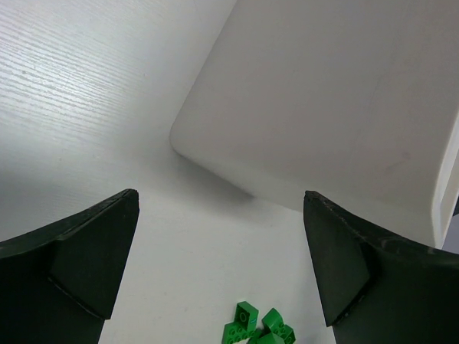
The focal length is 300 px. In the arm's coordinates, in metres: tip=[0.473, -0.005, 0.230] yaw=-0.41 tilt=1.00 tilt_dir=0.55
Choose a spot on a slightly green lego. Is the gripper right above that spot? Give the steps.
Slightly green lego: pixel (247, 313)
Spot straight below the gripper: (87, 160)
Offset right in the picture: about 0.219 m
Offset up in the picture: about -0.259 m
Picture right, in the arm's axes = (cos(yaw), sin(yaw)) = (cos(-0.41), sin(-0.41)) = (0.917, -0.399)
Picture up, in the arm's axes = (-sin(yaw), cos(yaw)) = (0.399, 0.917)
Move = offset right * picture right + offset up * picture up = 0.219 * (0.917, -0.399) + (-0.259) * (0.399, 0.917) = (0.097, -0.325) m
New position = tip + move = (0.473, -0.005) + (0.097, -0.325) = (0.570, -0.330) m
Distance to move = sqrt(0.097^2 + (-0.325)^2) = 0.339 m
Lined up (within 0.02 m)? 0.339 >= 0.02, so no
